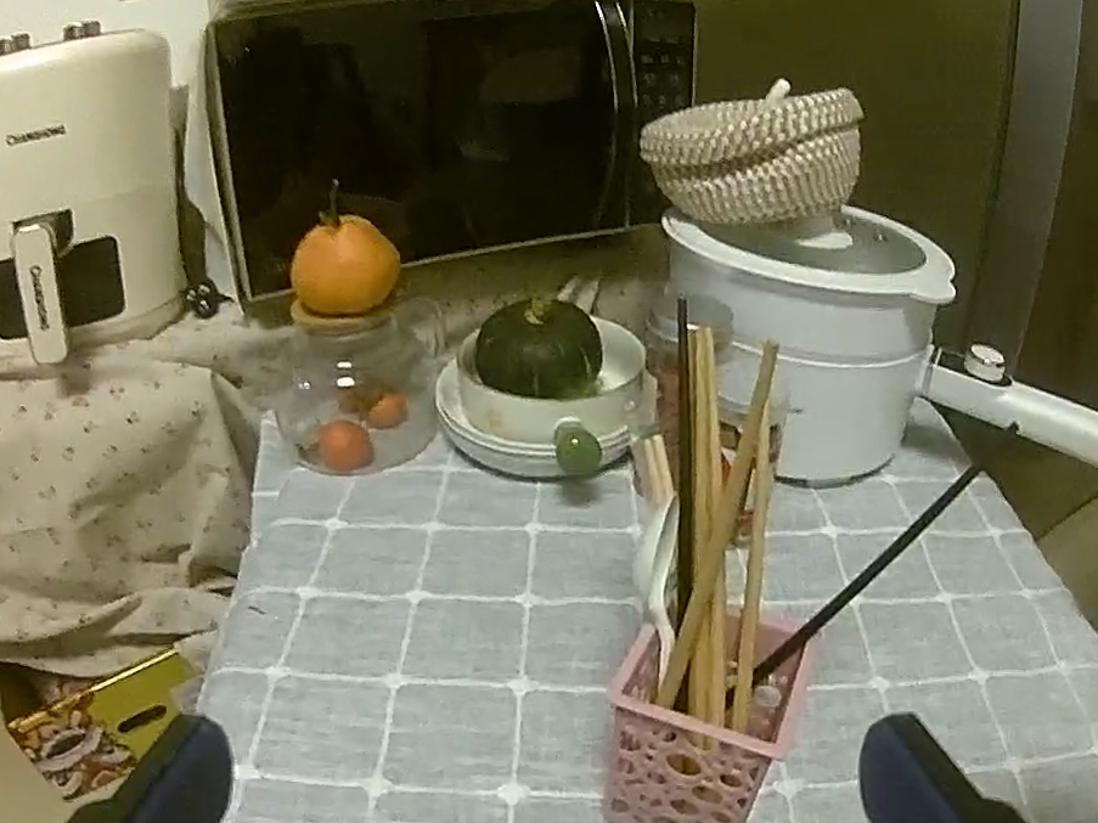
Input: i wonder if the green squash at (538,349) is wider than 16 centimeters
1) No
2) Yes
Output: 1
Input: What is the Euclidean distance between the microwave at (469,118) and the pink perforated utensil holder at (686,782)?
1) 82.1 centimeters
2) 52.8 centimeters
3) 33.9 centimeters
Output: 2
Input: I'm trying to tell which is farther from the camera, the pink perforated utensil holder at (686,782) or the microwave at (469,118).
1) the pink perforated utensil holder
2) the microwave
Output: 2
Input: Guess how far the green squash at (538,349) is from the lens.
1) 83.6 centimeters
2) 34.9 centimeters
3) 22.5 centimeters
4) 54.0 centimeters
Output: 4
